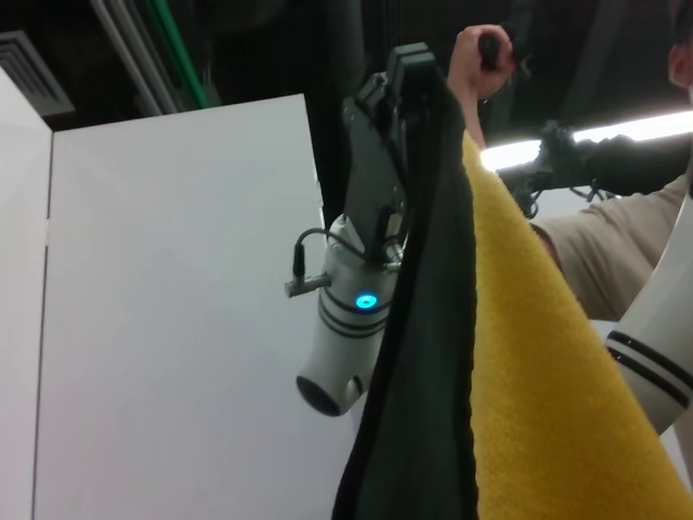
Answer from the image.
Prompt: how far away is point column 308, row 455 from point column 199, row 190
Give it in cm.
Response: About 42.9 cm.

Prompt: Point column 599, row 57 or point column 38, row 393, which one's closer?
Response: The nearer one is point column 38, row 393.

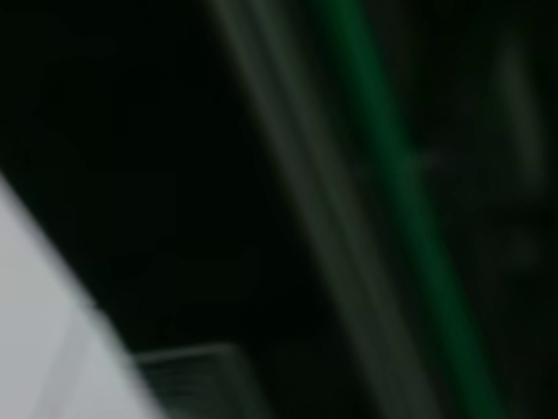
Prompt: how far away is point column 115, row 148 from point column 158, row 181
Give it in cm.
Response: About 12.7 cm.

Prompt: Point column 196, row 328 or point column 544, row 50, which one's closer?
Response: The nearer one is point column 544, row 50.

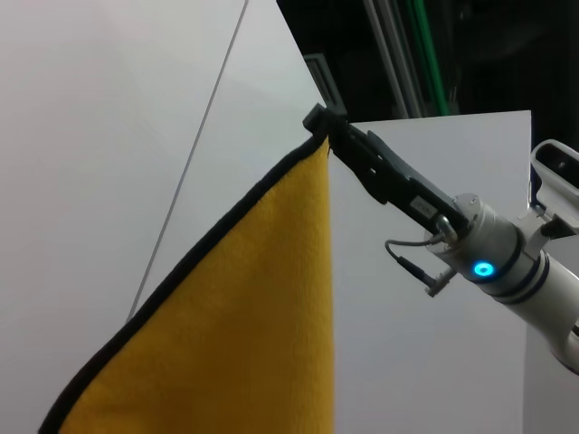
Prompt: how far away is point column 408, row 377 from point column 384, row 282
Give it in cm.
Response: About 17.8 cm.

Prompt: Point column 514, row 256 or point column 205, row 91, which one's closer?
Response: The nearer one is point column 514, row 256.

